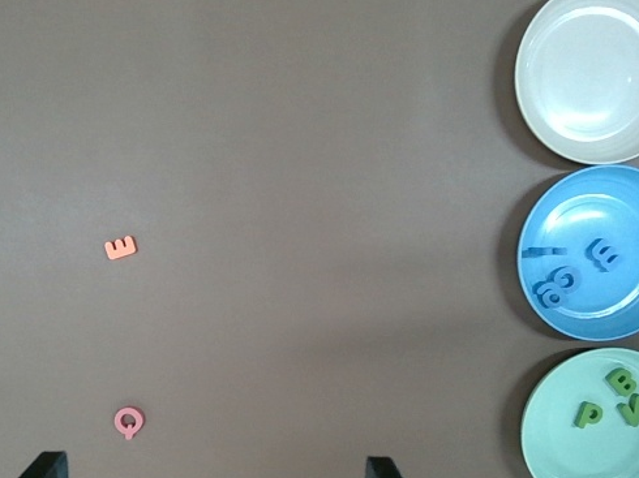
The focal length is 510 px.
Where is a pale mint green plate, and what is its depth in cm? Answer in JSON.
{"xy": [603, 465], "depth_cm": 61.0}
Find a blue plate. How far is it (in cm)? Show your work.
Position in the image: (591, 237)
Endpoints: (590, 167), (590, 340)
Size in the image = 340 - 167 = 173 px
Actual size ≈ 19.6 cm
Distance = focal length × actual size / size in the image = 510 × 19.6 / 173 = 57.8 cm
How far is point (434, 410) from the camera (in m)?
0.60
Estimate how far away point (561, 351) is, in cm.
59.9
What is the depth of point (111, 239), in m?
0.58
